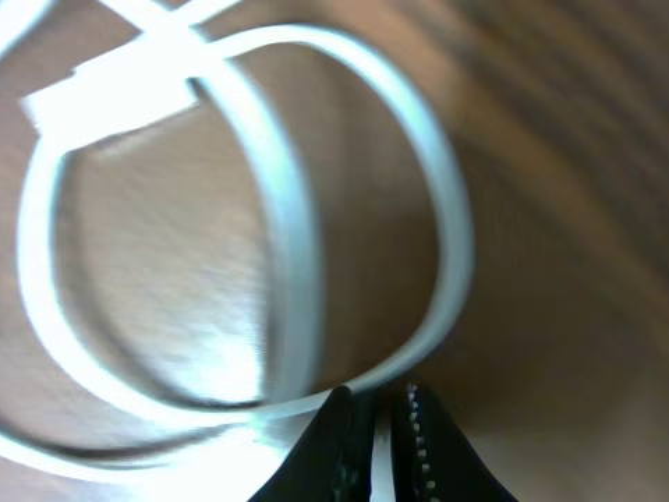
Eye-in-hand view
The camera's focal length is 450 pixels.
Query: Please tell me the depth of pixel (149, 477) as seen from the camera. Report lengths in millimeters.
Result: 106mm
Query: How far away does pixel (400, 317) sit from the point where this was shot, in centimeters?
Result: 9cm
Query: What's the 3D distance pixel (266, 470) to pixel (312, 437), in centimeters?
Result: 4cm
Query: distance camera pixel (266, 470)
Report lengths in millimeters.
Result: 102mm
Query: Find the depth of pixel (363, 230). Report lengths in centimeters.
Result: 9cm
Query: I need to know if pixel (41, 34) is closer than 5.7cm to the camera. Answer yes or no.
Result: no
